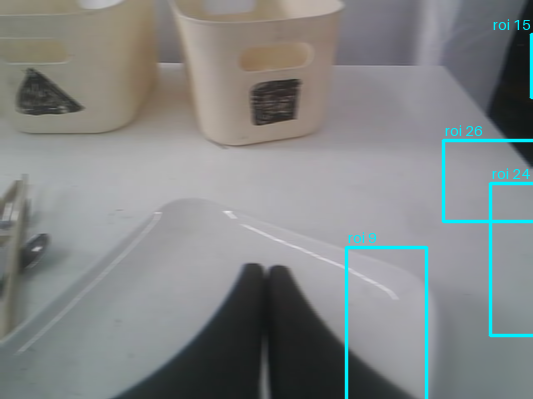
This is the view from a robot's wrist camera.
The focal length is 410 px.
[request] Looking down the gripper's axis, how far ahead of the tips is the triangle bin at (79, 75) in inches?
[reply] 15.0 inches
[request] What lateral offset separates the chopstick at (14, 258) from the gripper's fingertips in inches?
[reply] 8.4 inches to the left
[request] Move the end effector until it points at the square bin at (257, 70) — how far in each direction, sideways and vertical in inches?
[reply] 0.2 inches to the left, then 1.2 inches up
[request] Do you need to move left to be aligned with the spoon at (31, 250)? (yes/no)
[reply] Yes
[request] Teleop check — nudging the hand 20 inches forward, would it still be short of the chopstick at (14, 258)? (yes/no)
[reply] No
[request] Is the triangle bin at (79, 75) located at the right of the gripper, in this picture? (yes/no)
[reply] No
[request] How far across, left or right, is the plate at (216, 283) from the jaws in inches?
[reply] 1.5 inches to the left
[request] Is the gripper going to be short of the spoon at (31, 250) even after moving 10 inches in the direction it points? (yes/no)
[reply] No
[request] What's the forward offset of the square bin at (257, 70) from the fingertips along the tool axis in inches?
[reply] 15.0 inches
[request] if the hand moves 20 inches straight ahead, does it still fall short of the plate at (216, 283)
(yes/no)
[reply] No
